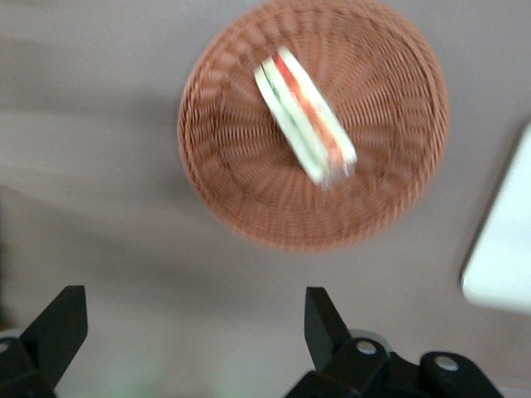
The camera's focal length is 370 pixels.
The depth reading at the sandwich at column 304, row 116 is 365 mm.
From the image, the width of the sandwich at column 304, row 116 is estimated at 51 mm.
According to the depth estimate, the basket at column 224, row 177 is 469 mm from the camera.
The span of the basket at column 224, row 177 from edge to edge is 291 mm.
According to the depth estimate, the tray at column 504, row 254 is 507 mm from the camera.
